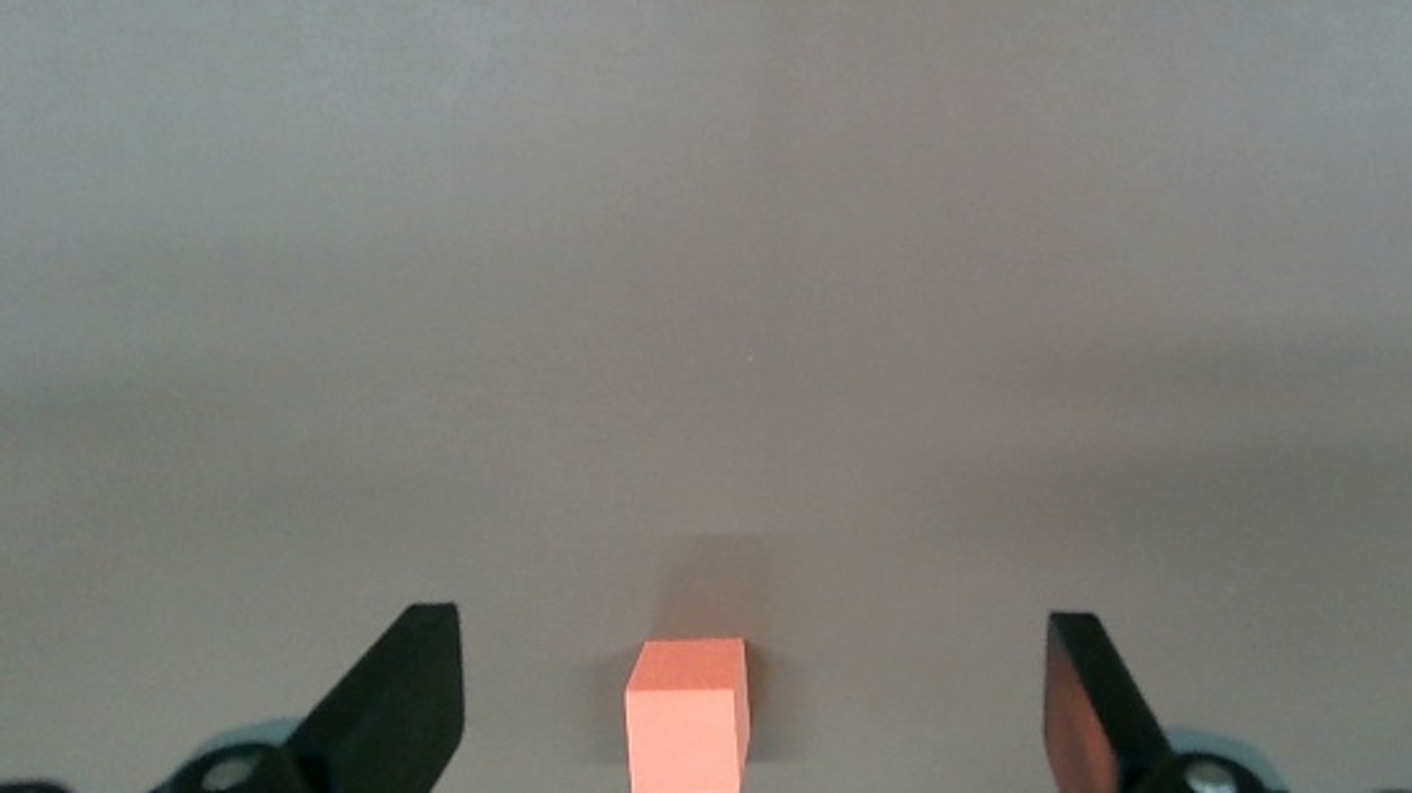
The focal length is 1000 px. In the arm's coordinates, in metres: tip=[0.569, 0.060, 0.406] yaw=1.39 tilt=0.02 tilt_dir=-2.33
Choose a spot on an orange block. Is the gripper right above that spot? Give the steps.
Orange block: pixel (686, 686)
Going straight down, the gripper lands at: (814, 299)
Offset right in the picture ≈ -0.072 m
Offset up in the picture ≈ -0.209 m
Picture right, in the arm's axes = (cos(yaw), sin(yaw)) = (cos(1.39), sin(1.39)) = (0.180, 0.984)
Picture up, in the arm's axes = (-sin(yaw), cos(yaw)) = (-0.984, 0.180)
Move = offset right · picture right + offset up · picture up = -0.072 · (0.180, 0.984) + (-0.209) · (-0.984, 0.180) = (0.193, -0.108) m
Goal = tip + move = (0.569, 0.060) + (0.193, -0.108) = (0.762, -0.048) m
Distance to move = √(0.193² + (-0.108)²) = 0.221 m
Lined up (within 0.02 m)? 0.221 ≥ 0.02, so no
